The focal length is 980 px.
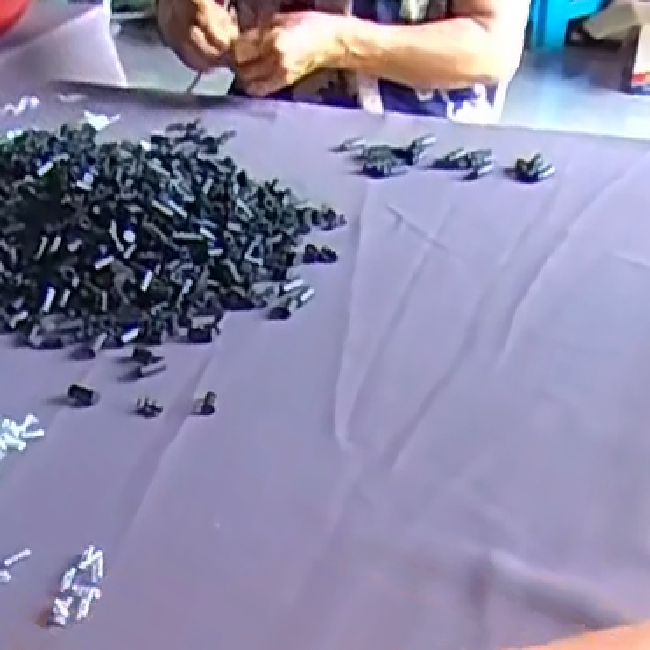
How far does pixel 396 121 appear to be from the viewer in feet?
3.330

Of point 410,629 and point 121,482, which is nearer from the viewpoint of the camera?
point 410,629

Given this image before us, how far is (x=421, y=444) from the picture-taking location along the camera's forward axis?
1.822 ft

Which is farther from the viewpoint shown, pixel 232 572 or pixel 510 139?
pixel 510 139

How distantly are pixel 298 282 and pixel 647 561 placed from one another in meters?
0.318

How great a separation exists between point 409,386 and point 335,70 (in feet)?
1.811

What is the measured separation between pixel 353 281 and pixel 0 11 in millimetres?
788

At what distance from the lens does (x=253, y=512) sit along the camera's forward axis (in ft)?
1.655

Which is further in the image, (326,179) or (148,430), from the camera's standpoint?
(326,179)

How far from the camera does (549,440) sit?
563 mm

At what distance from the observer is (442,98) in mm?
1134

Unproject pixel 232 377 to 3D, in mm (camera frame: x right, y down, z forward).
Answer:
(-58, 33, 608)

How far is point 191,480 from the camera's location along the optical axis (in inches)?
20.82

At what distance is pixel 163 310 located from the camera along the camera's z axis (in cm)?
67.2

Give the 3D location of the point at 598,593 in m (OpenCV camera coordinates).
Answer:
(0.127, 0.125, 0.457)

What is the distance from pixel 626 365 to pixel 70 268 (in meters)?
0.381

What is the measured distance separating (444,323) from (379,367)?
0.270 feet

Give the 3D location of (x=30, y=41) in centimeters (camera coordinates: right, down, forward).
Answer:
(-43.2, -41.6, 144.5)

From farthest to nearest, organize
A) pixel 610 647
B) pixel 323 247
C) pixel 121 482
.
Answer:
pixel 323 247 > pixel 121 482 > pixel 610 647

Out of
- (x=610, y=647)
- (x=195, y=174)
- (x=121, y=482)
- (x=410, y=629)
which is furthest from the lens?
(x=195, y=174)

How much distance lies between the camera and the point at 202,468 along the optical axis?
539mm

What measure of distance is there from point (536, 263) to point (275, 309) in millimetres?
204

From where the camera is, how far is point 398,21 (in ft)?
3.522
